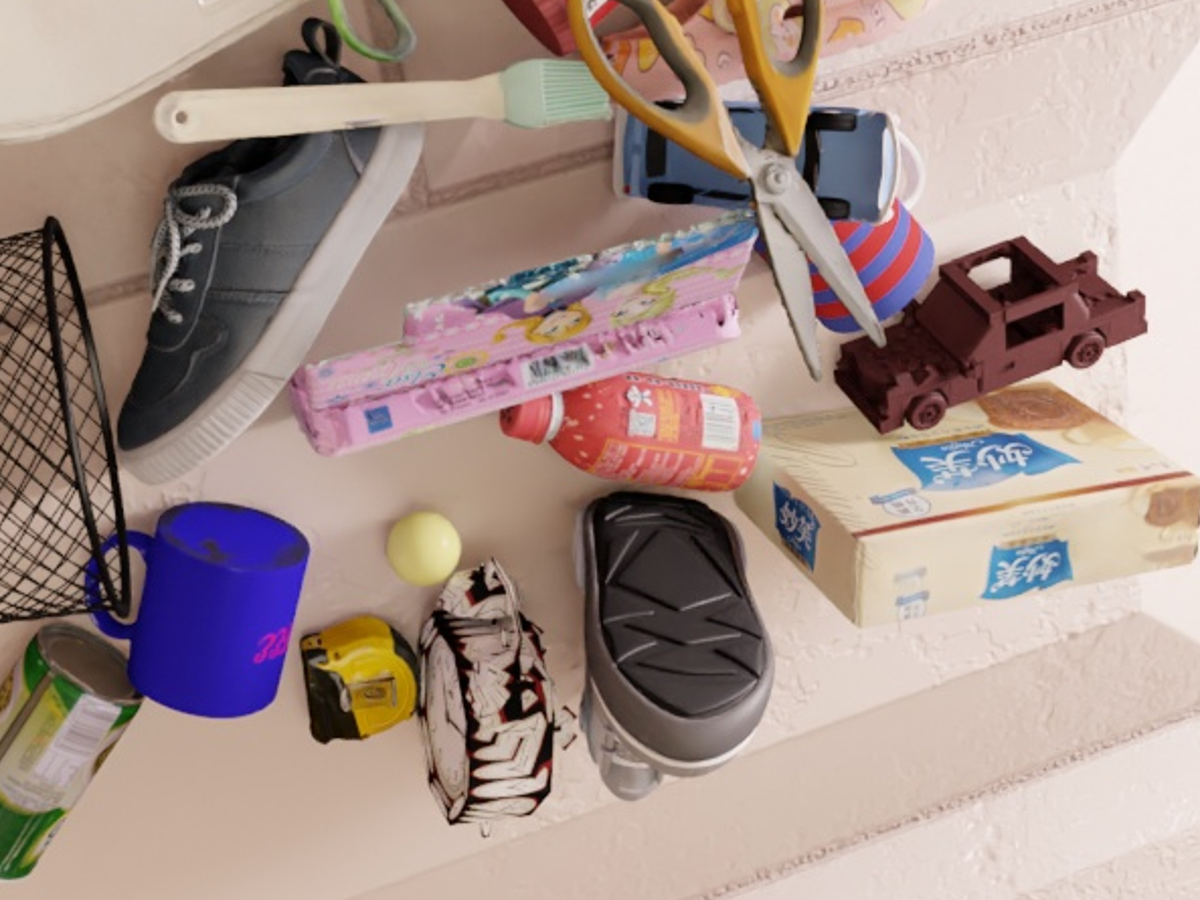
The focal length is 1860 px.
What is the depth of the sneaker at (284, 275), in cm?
89.0
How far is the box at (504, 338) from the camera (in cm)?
91.9
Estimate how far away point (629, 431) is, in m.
0.970
